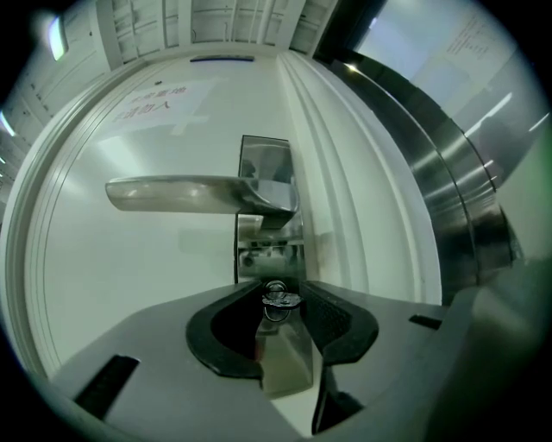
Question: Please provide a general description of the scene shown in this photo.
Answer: A wide-angle view shows a pale door fitted with a shiny metal lever handle, with a light-coloured frame around it and reflective metallic surfaces to the right. In the foreground, a grey gripper with black pads is positioned near a small metallic item with a ring. A ceiling with beams and lights is visible above.

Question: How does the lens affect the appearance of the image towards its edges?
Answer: The wide-angle lens bends straight lines into curves and leaves the corners dark.

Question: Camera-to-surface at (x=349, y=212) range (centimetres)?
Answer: 11.7

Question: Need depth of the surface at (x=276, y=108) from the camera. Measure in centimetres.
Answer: 20.4

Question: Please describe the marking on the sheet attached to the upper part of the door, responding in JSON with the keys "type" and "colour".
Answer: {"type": "written characters", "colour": "red"}

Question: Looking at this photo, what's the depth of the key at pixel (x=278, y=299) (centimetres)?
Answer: 9.5

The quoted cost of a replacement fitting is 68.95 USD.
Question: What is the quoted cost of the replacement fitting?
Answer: 68.95 USD

